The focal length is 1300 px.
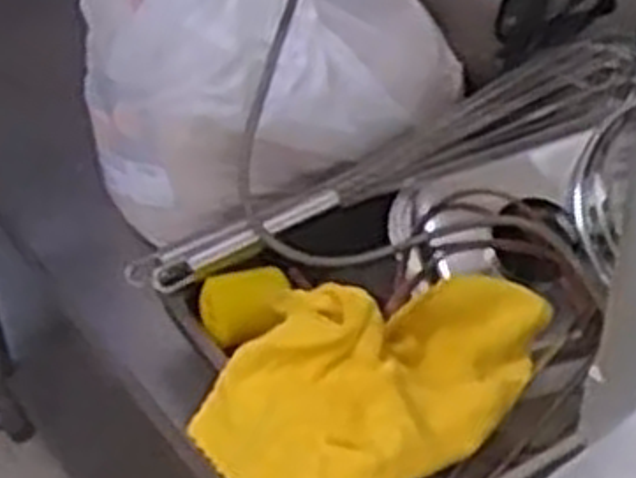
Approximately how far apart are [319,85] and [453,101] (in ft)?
0.580

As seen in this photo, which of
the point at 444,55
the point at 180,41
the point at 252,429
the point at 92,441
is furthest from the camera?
the point at 92,441

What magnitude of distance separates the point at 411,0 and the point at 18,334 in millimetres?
1038

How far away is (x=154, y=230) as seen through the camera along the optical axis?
1162 mm

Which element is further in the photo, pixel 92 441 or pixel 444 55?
pixel 92 441

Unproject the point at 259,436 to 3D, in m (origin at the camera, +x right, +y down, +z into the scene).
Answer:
(-0.042, 0.141, 0.928)

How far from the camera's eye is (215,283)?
3.464 feet

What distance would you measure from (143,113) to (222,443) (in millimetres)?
298

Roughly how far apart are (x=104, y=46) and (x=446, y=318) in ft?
1.280

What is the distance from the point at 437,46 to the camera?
1204 mm

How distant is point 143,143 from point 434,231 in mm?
265

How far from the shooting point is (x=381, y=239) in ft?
3.551

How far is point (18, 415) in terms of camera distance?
2154 mm

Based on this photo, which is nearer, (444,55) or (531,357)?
(531,357)

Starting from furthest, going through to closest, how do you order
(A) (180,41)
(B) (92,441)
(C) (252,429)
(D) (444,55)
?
(B) (92,441), (D) (444,55), (A) (180,41), (C) (252,429)

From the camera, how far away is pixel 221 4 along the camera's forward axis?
1037 millimetres

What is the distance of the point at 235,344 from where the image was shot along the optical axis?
40.11 inches

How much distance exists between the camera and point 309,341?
957 millimetres

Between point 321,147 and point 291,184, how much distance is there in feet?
0.131

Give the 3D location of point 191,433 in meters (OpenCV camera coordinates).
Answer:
(-0.097, 0.148, 0.990)

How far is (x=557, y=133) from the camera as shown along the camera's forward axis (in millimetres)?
1120

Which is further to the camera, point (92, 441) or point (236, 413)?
point (92, 441)

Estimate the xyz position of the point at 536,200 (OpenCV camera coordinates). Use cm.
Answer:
(17.4, -3.1, 104.7)
